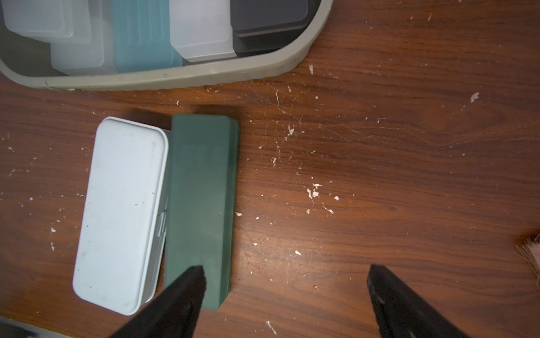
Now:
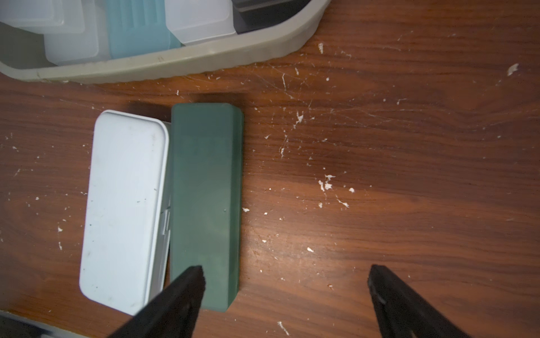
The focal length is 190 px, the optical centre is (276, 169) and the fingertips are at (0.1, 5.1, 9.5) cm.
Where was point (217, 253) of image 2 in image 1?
[210, 255]
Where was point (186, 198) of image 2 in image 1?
[183, 202]
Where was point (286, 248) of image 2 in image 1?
[275, 251]
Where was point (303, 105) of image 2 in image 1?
[294, 119]
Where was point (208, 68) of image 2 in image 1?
[208, 83]
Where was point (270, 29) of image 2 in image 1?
[267, 55]
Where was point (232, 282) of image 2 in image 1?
[224, 282]
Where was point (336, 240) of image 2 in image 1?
[321, 244]
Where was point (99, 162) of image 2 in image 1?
[99, 166]
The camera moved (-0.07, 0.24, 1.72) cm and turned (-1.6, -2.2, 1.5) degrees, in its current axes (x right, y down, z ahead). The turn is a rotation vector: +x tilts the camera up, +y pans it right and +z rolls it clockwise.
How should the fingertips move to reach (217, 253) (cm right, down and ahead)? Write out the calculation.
Same point in image 1: (210, 255)
Lens distortion: small
Without the rotation = (210, 255) rotated by (1.6, 2.2, -1.5) degrees = (221, 249)
Shift in x = 221 − 217 = 4 px, too small to triangulate
Estimated depth ≈ 19.1 cm
Right of the camera ≈ -6.0 cm
Down from the camera ≈ 7.9 cm
From the fingertips = (right, down, depth) − fingertips = (-6.0, 7.9, 19.1) − (0.1, 5.1, 9.5) = (-6.1, 2.8, 9.6) cm
Would closing now pinch that exact spot? no
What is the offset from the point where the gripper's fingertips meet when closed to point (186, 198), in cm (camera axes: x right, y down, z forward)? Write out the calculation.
Same point in image 1: (183, 202)
Lens distortion: small
Without the rotation = (183, 202) rotated by (1.6, 2.2, -1.5) degrees = (193, 198)
Shift in x = 193 − 186 = 7 px, too small to triangulate
Estimated depth ≈ 19.6 cm
Right of the camera ≈ -9.3 cm
Down from the camera ≈ 2.7 cm
From the fingertips = (right, down, depth) − fingertips = (-9.3, 2.7, 19.6) − (0.1, 5.1, 9.5) = (-9.4, -2.4, 10.1) cm
Would closing now pinch that exact spot? no
